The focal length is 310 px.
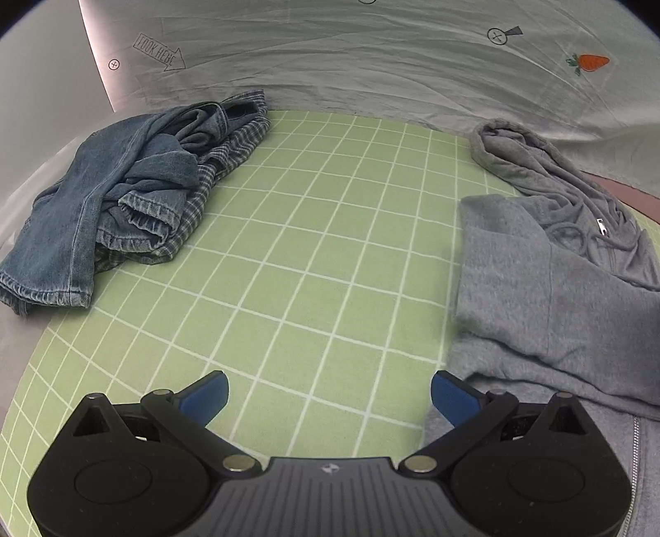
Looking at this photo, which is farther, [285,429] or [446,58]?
[446,58]

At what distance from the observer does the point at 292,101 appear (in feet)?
1.414

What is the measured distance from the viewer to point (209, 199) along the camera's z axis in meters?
0.312

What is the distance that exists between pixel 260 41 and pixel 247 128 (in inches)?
8.21

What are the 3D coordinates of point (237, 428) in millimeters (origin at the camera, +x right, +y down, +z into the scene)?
(-59, 82, 180)

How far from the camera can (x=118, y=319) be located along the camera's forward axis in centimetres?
22.9

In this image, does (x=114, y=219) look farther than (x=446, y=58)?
No

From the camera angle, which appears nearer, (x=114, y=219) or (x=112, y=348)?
(x=112, y=348)

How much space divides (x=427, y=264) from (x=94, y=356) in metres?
0.301

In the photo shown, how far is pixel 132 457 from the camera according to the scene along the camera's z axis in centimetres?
5.4

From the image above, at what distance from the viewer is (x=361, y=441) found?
174mm

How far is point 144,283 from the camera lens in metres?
0.250

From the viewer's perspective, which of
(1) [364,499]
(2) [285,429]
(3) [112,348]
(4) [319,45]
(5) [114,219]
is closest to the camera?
(1) [364,499]

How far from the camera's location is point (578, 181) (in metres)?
0.298

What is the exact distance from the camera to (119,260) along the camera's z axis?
0.864ft

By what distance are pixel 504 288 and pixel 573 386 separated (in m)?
0.092

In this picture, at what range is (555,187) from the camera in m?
0.266

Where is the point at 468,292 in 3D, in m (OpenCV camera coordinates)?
(0.097, -0.006, 0.199)

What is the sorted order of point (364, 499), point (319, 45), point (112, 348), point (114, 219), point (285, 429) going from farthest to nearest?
point (319, 45)
point (114, 219)
point (112, 348)
point (285, 429)
point (364, 499)

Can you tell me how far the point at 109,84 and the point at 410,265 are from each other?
0.740 meters

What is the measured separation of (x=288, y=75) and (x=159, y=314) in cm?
43.1

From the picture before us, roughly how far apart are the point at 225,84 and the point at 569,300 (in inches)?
23.81

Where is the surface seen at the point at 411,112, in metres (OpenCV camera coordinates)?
(0.124, -0.284, 0.389)
